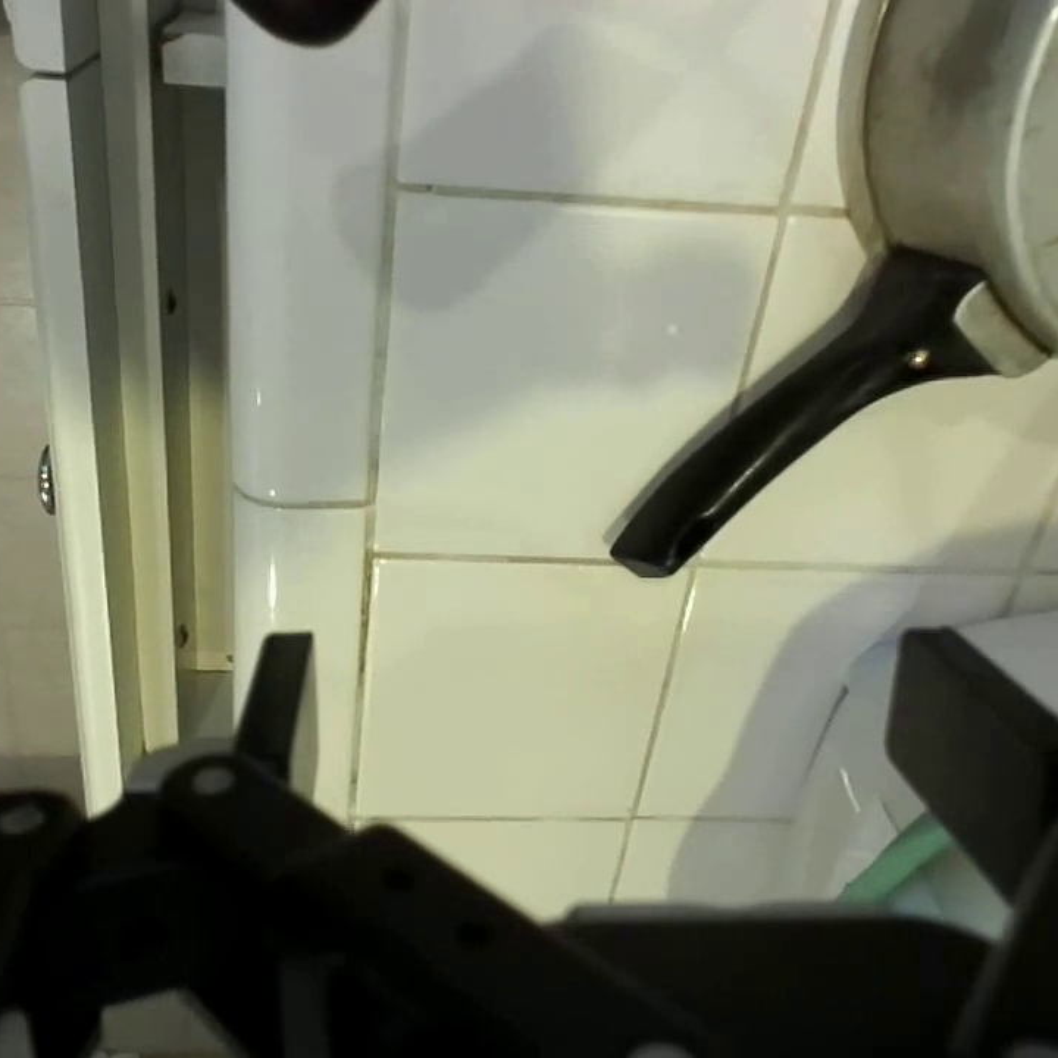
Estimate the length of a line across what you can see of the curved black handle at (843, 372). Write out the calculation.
Physical span: about 9.8 cm
Opposite edges: (644, 498), (962, 299)
Apparent span = sqrt((962 - 644)^2 + (498 - 299)^2) = 375 px
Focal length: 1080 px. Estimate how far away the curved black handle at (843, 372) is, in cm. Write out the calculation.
Depth = focal length * physical span / apparent span = 1080 * 9.8 / 375 = 28.2 cm
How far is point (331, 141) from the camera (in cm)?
26.5
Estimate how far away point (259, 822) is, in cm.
10.8
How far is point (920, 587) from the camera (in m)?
0.354
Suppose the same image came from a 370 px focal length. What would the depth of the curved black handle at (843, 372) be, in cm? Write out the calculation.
Depth = focal length * physical span / apparent span = 370 * 9.8 / 375 = 9.7 cm
